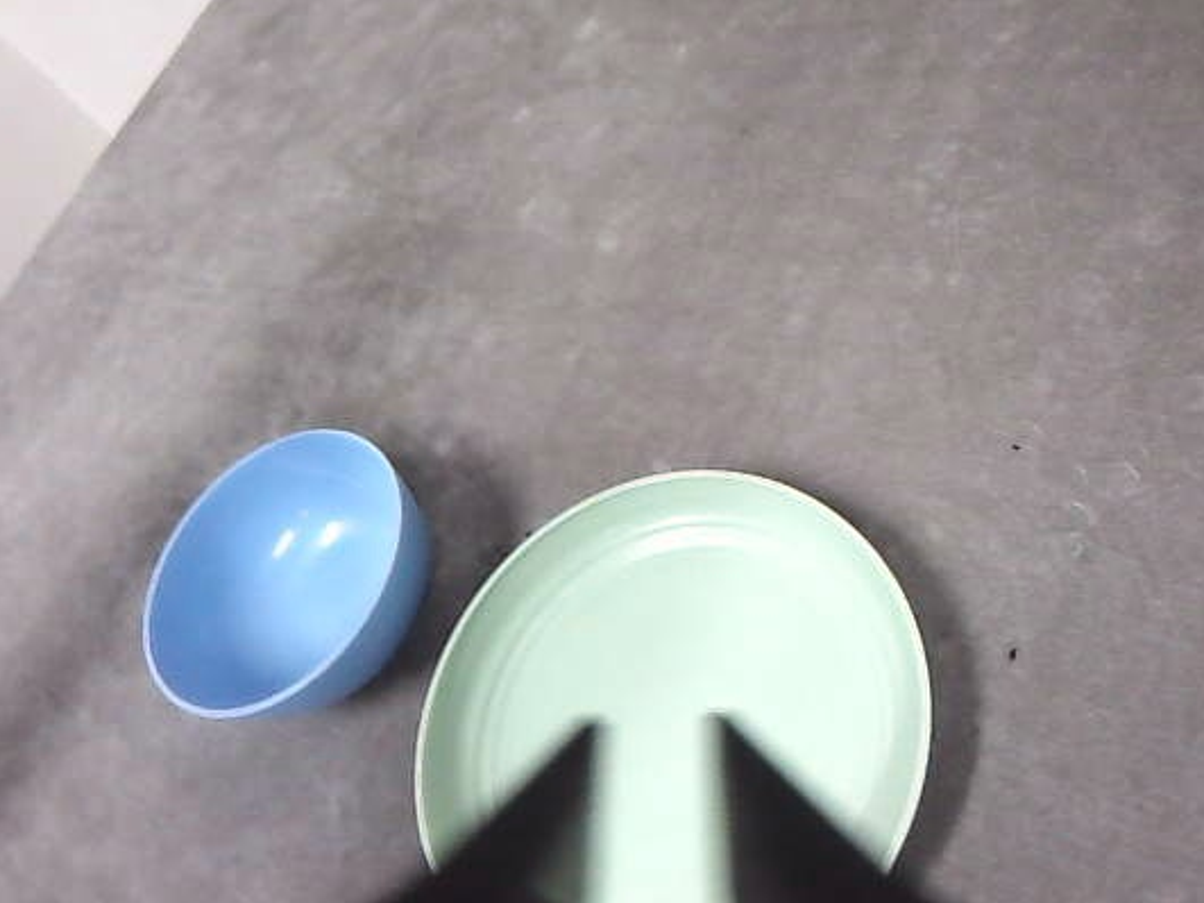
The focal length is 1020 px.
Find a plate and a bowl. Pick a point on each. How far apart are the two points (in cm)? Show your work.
Plate: at (683, 597), depth ≈ 41.4 cm
Bowl: at (289, 579), depth ≈ 49.4 cm
Offset in the image plane ≈ 18.8 cm
Depth offset = 49.4 - 41.4 = 8.0 cm
Total distance = √(offset in the image plane² + depth offset²) = √(18.8² + 8.0²) = 20.4 cm
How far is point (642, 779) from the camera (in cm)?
38.1
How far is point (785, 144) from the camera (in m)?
0.52
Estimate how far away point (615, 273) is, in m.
0.52
